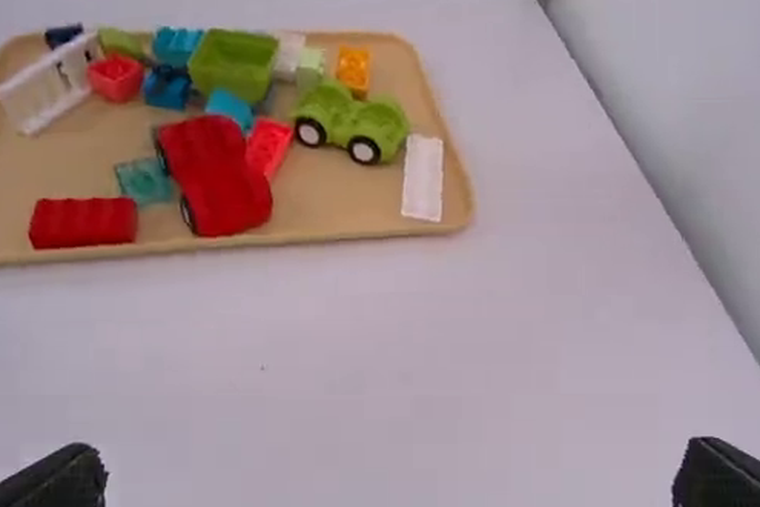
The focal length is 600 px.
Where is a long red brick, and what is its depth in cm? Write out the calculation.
Location: (83, 223)
Edge pixels: (82, 199), (83, 247)
Size in pixels = √((83 − 82)² + (247 − 199)²) = 48 px
Physical size ≈ 3.4 cm
Distance = focal length × physical size ÷ size in pixels = 600 × 3.4 ÷ 48 = 42.5 cm
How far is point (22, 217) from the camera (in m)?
0.422
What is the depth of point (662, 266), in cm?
47.9
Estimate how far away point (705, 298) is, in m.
0.465
